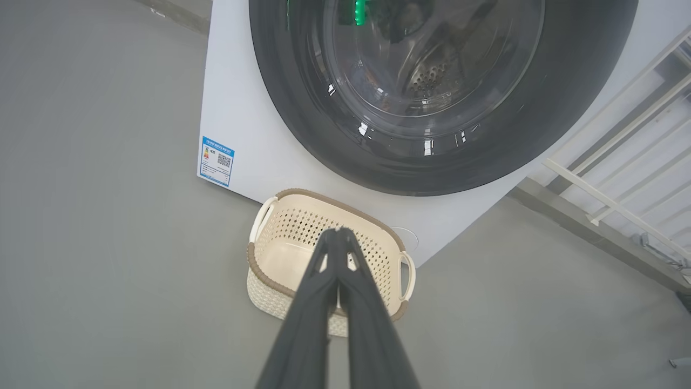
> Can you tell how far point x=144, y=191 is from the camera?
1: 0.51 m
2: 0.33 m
1
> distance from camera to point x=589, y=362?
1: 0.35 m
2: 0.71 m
2
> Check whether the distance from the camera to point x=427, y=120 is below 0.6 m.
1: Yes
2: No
1
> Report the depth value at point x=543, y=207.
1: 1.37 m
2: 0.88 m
1
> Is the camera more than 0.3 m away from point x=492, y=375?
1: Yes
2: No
1
